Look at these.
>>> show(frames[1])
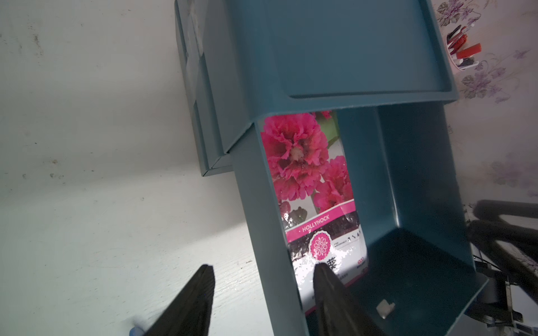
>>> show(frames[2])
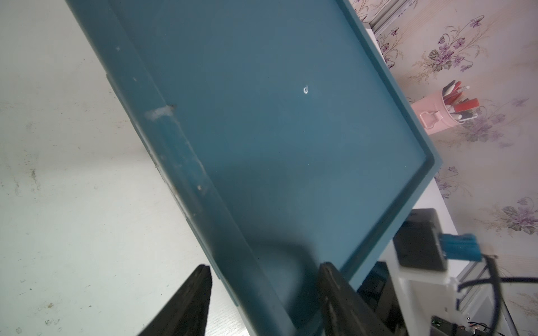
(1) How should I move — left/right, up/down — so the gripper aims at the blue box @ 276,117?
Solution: The sideways and vertical offset from the gripper's axis to the blue box @ 276,117 is 0.6 cm right and 6.1 cm up.
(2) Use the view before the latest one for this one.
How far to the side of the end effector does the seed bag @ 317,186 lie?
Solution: Taken left-right from the claw, the seed bag @ 317,186 is located 4.7 cm right.
